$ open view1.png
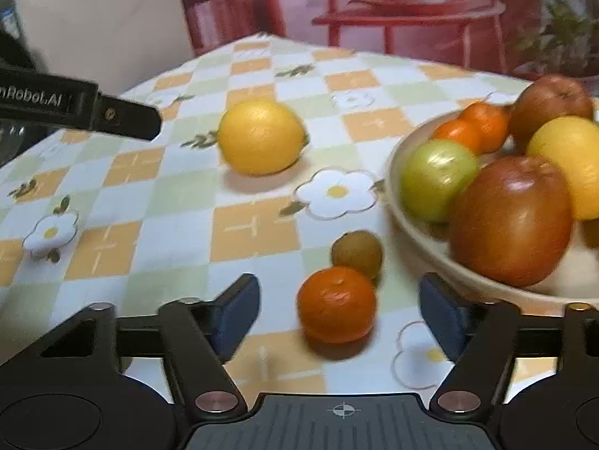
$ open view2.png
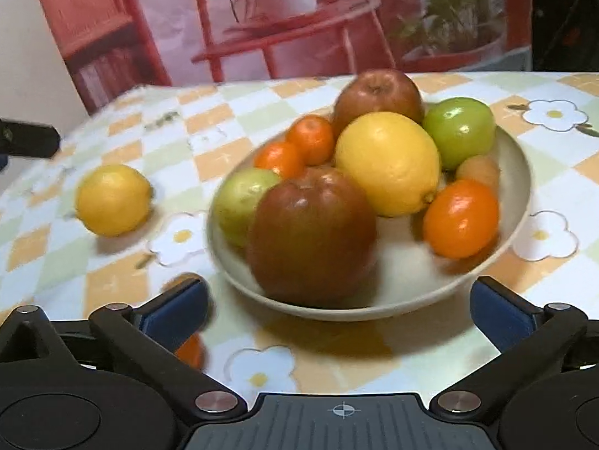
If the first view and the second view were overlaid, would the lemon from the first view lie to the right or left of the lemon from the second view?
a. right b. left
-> a. right
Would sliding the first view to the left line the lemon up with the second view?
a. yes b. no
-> a. yes
